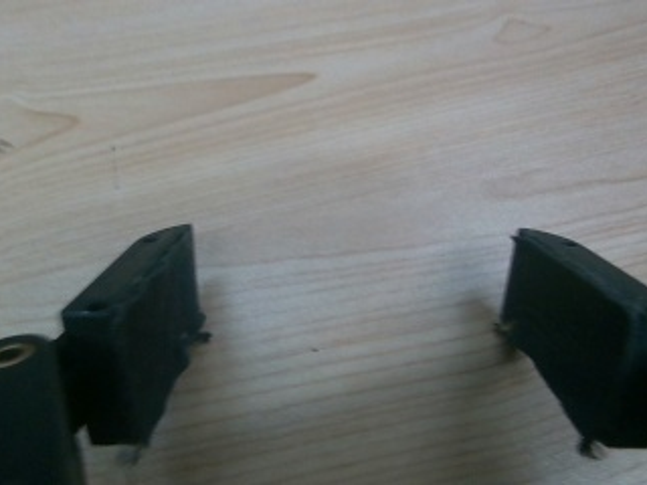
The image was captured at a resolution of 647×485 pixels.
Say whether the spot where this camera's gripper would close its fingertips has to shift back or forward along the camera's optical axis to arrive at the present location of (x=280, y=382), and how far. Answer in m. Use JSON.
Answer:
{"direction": "back", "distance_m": 0.018}

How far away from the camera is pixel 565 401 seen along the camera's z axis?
0.075m

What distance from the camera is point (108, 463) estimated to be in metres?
0.079

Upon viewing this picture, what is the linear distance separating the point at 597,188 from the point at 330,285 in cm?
7.9

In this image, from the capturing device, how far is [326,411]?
0.306 ft

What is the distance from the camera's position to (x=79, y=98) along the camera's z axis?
13.0cm

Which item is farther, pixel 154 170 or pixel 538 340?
pixel 154 170

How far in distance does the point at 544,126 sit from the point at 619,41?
5.1cm

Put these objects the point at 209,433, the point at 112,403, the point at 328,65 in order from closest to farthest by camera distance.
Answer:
the point at 112,403
the point at 209,433
the point at 328,65

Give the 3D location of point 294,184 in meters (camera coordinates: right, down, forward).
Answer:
(-0.008, -0.016, 0.119)

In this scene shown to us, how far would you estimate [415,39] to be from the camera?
0.147 meters

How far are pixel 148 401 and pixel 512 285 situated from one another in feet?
0.229

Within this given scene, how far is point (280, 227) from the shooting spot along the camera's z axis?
113mm

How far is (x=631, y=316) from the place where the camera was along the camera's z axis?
0.062m

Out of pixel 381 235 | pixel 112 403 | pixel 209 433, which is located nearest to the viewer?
pixel 112 403

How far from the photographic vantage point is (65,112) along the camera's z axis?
128 millimetres

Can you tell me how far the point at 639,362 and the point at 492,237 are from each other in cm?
5.4

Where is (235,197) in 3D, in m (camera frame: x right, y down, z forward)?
(-0.023, -0.012, 0.116)

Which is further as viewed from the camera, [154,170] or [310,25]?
[310,25]

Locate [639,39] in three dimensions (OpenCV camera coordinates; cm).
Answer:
(10.7, -6.9, 15.1)

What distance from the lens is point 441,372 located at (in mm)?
98

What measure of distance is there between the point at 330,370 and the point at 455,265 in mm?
41

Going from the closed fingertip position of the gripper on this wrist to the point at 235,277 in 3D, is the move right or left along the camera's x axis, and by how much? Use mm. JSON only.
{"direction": "left", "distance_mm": 28}

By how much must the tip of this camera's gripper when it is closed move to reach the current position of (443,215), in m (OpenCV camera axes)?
(0.025, -0.015, 0.003)

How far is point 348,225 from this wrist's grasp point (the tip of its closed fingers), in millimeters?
12

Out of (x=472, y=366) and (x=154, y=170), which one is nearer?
(x=472, y=366)
